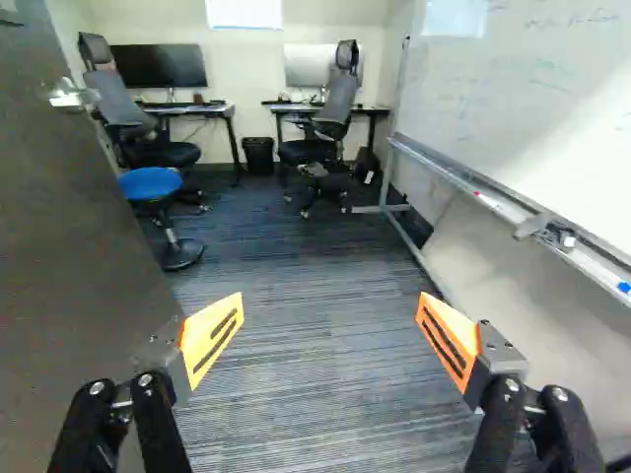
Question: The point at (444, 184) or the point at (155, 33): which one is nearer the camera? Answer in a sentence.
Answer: The point at (444, 184) is nearer.

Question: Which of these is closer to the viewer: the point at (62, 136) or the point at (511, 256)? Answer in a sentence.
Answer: The point at (62, 136) is the nearer one.

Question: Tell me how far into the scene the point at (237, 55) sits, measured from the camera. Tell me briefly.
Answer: Roughly 2.38 meters.

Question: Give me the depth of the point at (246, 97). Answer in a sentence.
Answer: I'd estimate 2.61 meters.

